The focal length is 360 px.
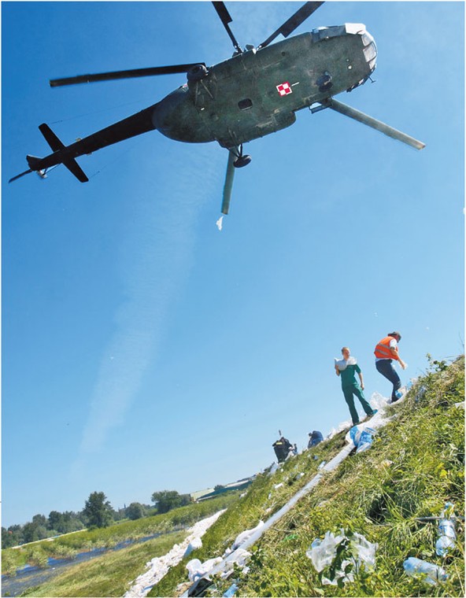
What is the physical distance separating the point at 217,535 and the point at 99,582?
200 inches

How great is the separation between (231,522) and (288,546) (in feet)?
13.1

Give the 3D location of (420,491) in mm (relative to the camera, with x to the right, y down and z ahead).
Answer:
(1394, 1430, 2699)

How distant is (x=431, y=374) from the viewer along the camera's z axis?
4664 millimetres

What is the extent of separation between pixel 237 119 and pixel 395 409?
18.1ft

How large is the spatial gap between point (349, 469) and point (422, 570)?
2056mm

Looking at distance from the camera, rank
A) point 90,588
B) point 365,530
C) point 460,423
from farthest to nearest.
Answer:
point 90,588, point 460,423, point 365,530

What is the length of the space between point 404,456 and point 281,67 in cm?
607

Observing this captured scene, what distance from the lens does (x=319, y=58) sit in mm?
6156

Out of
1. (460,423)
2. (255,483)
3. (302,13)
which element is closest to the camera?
(460,423)

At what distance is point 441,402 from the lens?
4.06 meters

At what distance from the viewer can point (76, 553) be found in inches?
803

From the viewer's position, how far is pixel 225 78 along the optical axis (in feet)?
20.2

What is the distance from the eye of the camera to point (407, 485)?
281cm

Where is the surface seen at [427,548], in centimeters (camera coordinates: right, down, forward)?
(121, 155, 226)

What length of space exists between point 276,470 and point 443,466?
7031 millimetres

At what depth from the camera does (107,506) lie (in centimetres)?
4228

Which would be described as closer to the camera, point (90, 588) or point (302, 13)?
point (302, 13)

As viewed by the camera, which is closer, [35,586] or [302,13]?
[302,13]

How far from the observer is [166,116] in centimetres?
679

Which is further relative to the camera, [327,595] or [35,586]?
[35,586]

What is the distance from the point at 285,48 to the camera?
601cm

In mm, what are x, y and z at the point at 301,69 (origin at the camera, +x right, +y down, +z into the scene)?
(1156, -3895, 6168)
